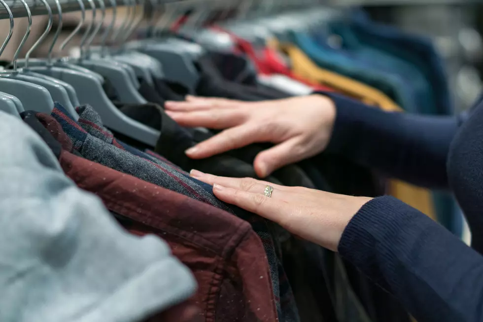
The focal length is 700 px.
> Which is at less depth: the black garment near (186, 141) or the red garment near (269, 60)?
the black garment
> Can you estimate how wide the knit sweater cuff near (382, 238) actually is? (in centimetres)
7.6 centimetres
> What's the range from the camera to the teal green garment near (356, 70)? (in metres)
1.067 metres
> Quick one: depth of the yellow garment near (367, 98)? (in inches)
39.2 inches
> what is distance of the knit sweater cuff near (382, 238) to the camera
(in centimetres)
65.9 centimetres
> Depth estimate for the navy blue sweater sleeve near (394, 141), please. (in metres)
0.878 metres
